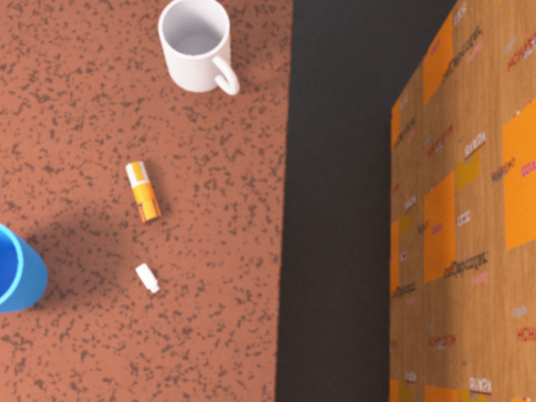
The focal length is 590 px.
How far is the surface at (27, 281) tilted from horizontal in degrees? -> 87
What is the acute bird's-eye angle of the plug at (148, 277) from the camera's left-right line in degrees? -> 55
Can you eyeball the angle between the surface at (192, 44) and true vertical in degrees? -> 90
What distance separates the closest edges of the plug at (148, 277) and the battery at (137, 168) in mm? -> 47
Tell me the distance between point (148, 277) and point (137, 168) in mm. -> 125
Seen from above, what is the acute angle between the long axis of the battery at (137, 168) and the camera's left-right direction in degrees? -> 70
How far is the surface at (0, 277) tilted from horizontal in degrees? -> 0
